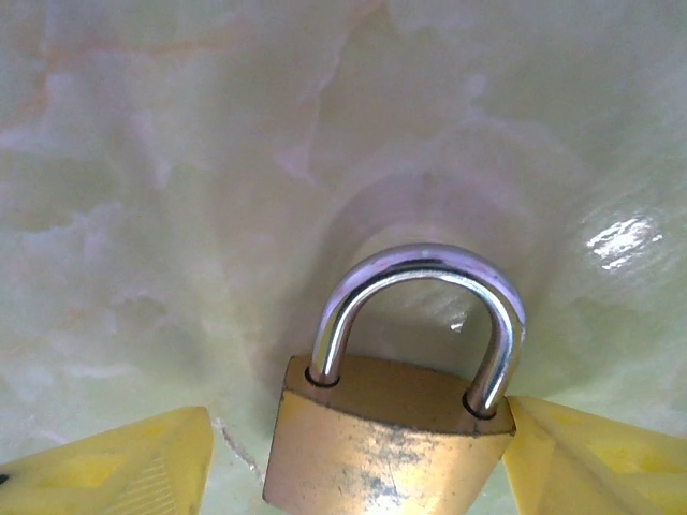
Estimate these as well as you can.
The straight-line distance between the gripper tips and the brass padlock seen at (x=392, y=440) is 0.6 inches.
